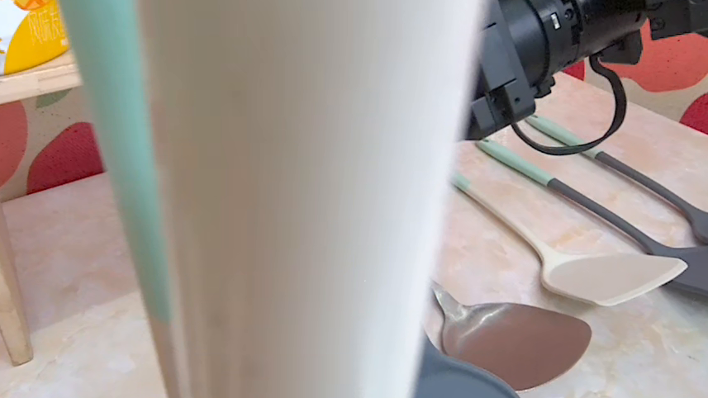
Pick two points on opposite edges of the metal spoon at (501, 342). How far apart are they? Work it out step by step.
Actual size: about 9.7 cm
Edges: (442, 328), (577, 360)
Size in pixels = sqrt((577 - 442)^2 + (360 - 328)^2) = 139 px
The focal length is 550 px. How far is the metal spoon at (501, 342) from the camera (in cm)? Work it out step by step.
Depth = focal length * actual size / size in pixels = 550 * 9.7 / 139 = 38.4 cm
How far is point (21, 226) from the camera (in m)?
0.553
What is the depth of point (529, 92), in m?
0.259
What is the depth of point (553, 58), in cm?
26.2
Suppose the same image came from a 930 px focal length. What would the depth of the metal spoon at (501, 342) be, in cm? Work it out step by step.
Depth = focal length * actual size / size in pixels = 930 * 9.7 / 139 = 64.9 cm
